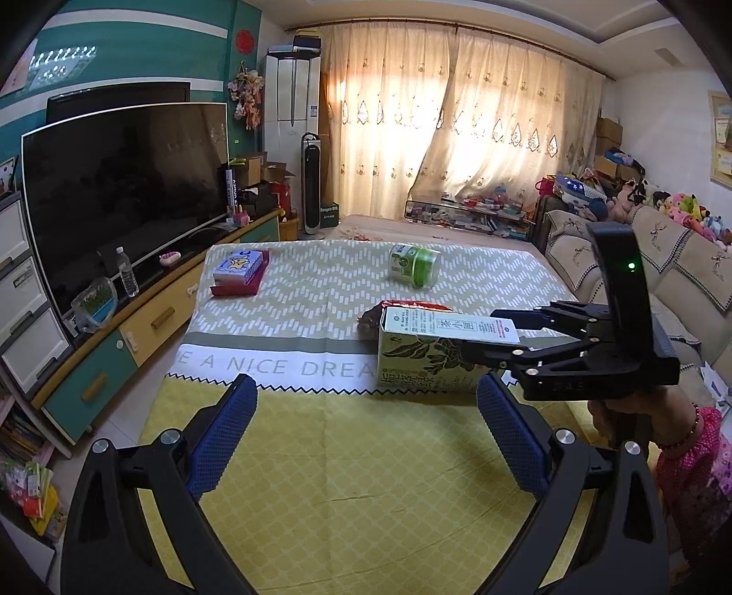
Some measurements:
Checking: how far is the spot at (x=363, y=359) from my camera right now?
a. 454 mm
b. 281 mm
b.
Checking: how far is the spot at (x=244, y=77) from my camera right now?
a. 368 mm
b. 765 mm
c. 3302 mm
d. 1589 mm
d.
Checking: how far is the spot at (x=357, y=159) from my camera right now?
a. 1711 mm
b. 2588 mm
b.
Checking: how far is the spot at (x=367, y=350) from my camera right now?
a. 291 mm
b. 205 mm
a.
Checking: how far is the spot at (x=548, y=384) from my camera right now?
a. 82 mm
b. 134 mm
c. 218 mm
b.
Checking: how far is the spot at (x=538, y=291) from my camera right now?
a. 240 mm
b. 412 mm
b.
